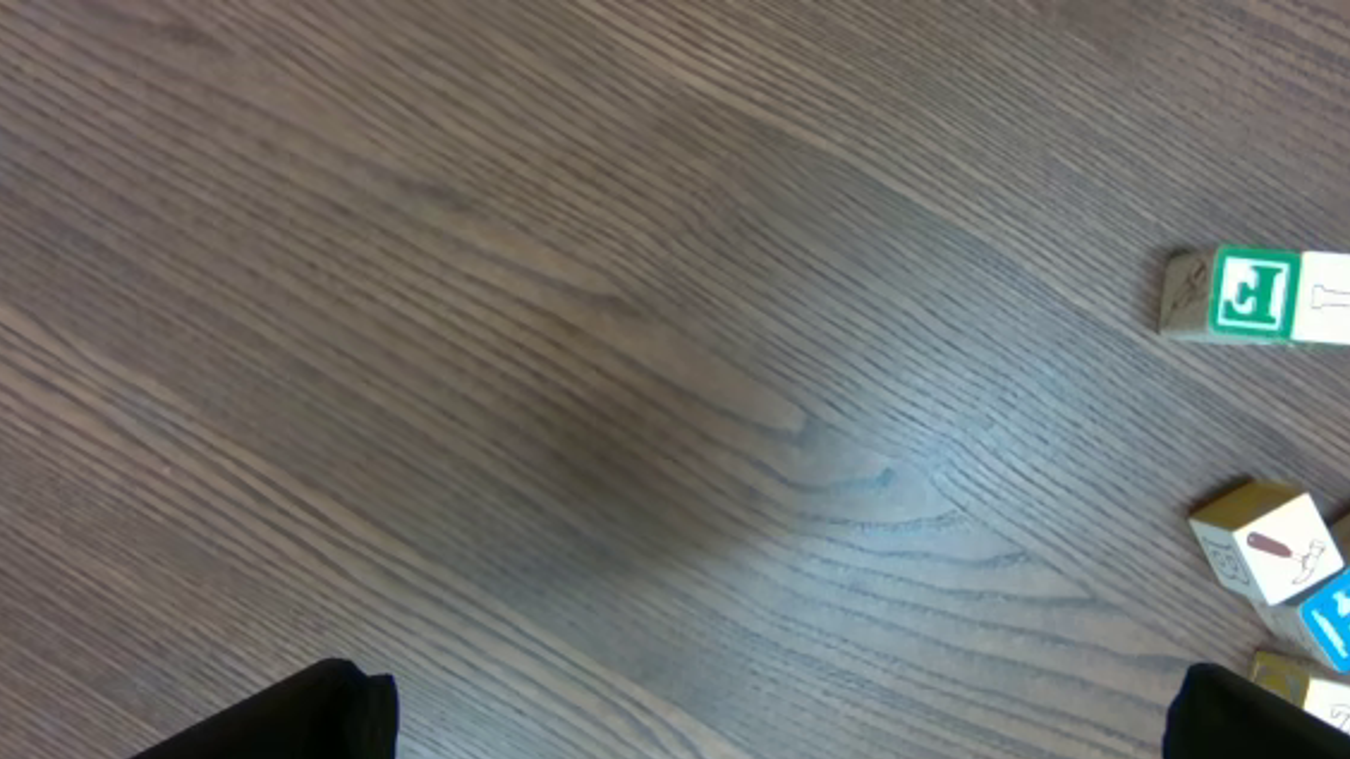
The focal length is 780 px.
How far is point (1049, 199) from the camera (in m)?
0.29
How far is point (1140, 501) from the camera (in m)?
0.30
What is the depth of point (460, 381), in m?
0.29
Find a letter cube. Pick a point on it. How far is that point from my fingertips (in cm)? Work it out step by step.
Where the fingertips would meet: pixel (744, 708), depth ≈ 9.5 cm
Letter cube: pixel (1262, 535), depth ≈ 27.0 cm
Ahead = object depth − fingertip depth = 27.0 − 9.5 = 17.5 cm
Right of the fingertips ≈ 17.9 cm
Down from the fingertips ≈ 0.2 cm
Straight-line distance = √(ahead² + right² + down²) = √(17.5² + 17.9² + 0.2²) = 25.0 cm
